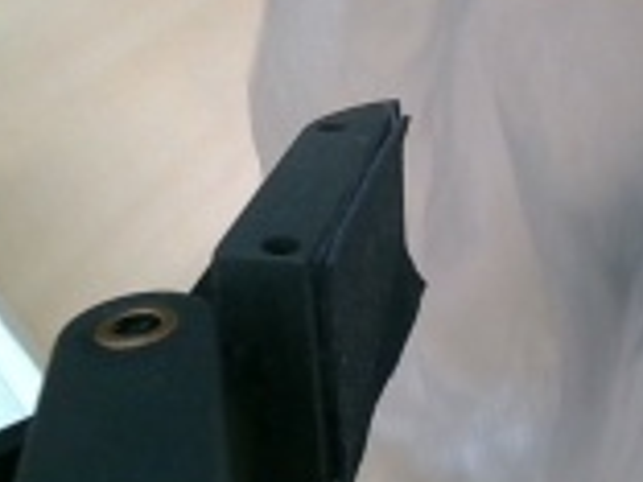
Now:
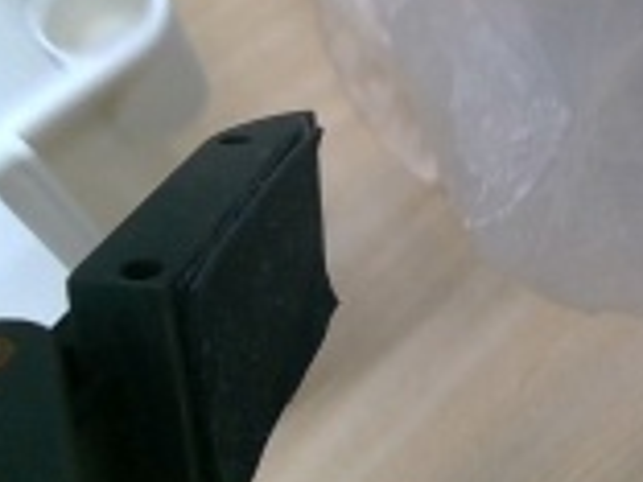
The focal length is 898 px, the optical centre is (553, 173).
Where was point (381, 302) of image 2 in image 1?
out of view
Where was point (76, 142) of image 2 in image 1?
out of view
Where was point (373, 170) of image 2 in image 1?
out of view
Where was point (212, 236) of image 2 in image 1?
on the gripper
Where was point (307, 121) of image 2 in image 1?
on the gripper
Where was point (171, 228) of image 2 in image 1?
on the gripper
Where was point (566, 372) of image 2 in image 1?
out of view
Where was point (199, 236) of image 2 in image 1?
on the gripper
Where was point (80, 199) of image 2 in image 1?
out of view
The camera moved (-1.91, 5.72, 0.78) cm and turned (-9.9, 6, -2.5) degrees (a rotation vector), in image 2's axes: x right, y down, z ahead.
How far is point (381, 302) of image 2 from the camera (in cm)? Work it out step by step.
Match in image 1: out of view, so can't triangulate
Depth by eye ≈ 19.3 cm
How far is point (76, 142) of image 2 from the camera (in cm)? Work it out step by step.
Match in image 1: out of view, so can't triangulate
Depth by eye ≈ 12.4 cm
